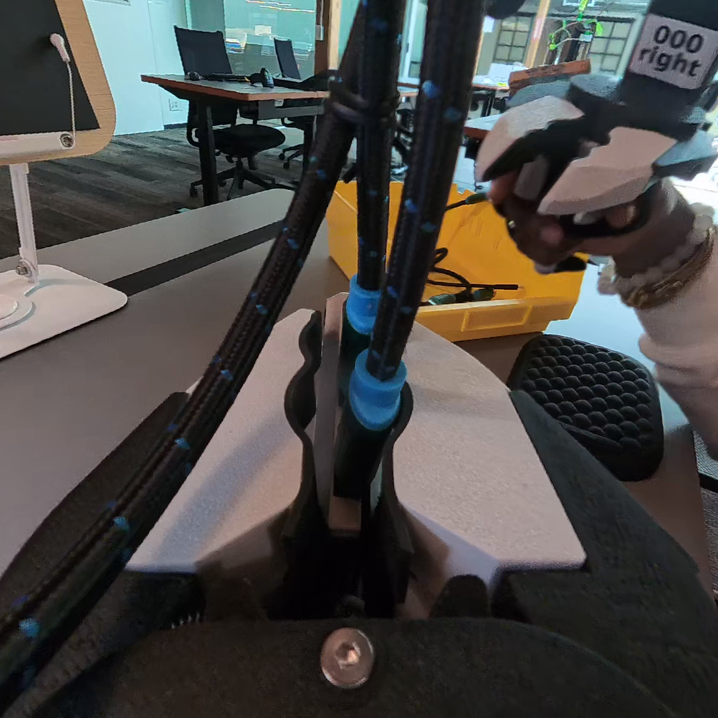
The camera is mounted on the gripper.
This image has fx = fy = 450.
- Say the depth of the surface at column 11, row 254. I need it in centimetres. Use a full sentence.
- Seen from the camera, the surface at column 11, row 254 lies at a depth of 214.3 centimetres.
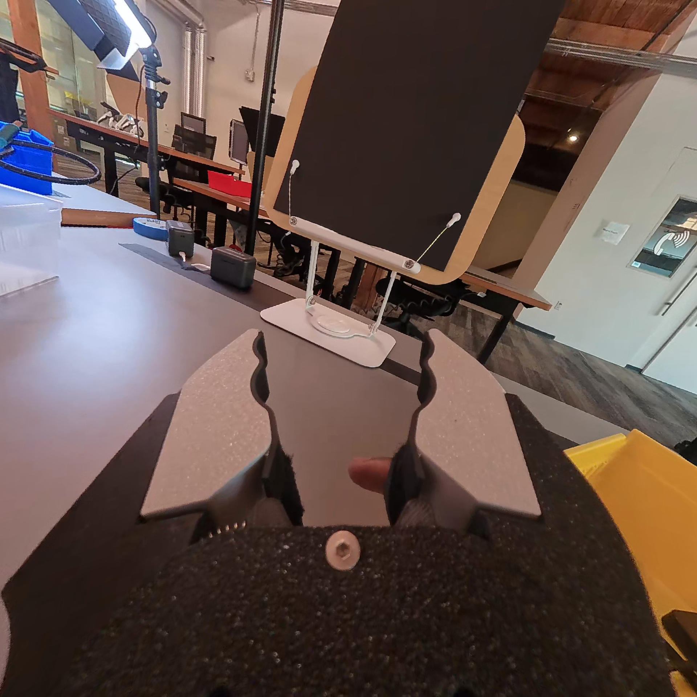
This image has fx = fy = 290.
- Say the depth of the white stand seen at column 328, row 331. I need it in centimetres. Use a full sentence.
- Seen from the camera, the white stand seen at column 328, row 331 lies at a depth of 50.8 centimetres.
